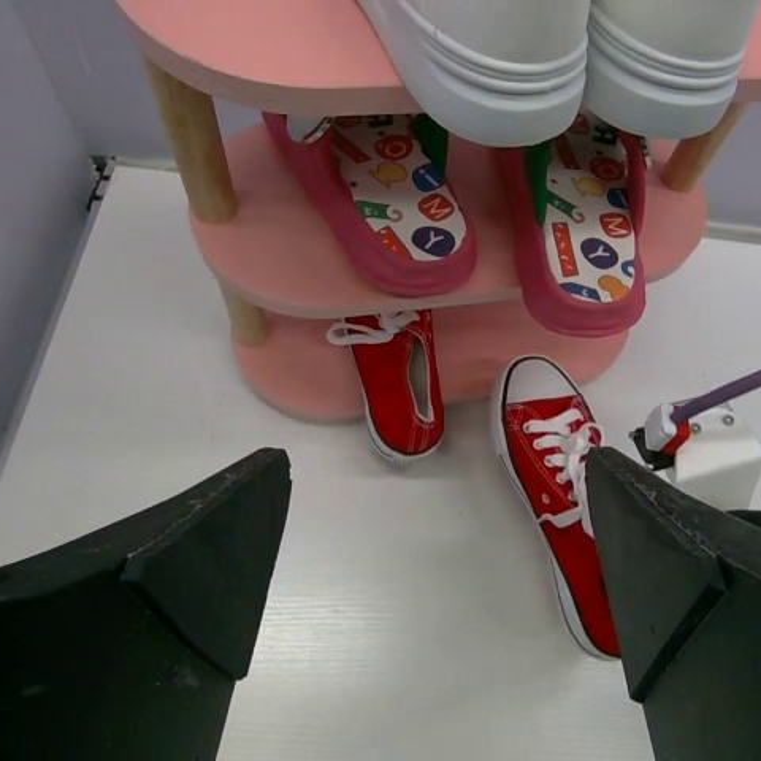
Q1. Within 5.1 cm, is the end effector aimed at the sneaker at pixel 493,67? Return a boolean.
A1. true

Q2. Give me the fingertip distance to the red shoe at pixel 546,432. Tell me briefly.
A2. I'd put it at 34.4 cm.

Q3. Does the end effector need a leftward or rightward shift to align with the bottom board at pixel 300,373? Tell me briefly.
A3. Pretty sure it's left.

